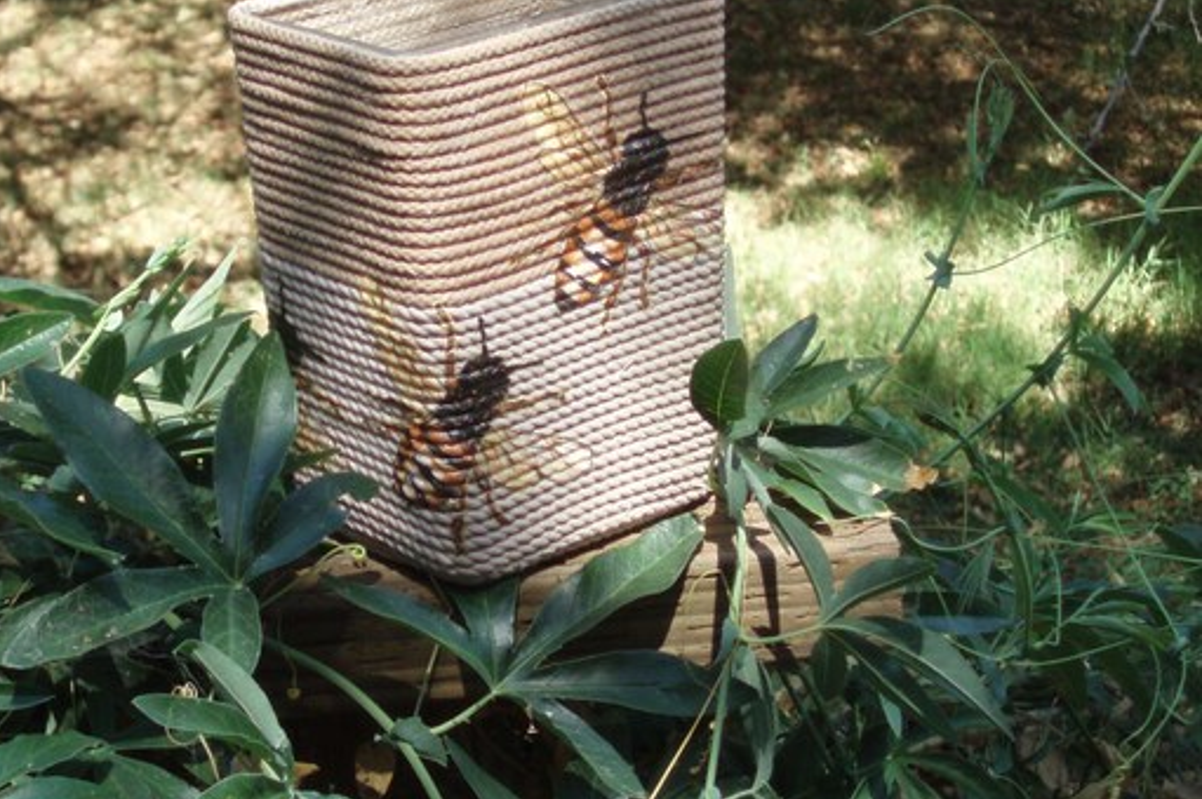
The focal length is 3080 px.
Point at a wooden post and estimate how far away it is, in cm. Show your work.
Location: (633, 626)
Edges: (266, 654), (897, 551)
Size in the image = sqrt((897 - 266)^2 + (654 - 551)^2) = 639 px
Actual size: about 29.5 cm
Distance from the camera = focal length * actual size / size in the image = 3080 * 29.5 / 639 = 142.2 cm
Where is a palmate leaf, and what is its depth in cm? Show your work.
Location: (252, 445)
Edges: (234, 569), (271, 334)
Size in the image = sqrt((271 - 234)^2 + (569 - 334)^2) = 238 px
Actual size: about 10.0 cm
Distance from the camera = focal length * actual size / size in the image = 3080 * 10.0 / 238 = 129.4 cm
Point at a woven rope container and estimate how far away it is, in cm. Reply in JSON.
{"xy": [492, 236], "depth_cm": 136.1}
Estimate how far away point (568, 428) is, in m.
1.411
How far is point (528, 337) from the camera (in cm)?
138.2
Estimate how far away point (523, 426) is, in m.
1.397
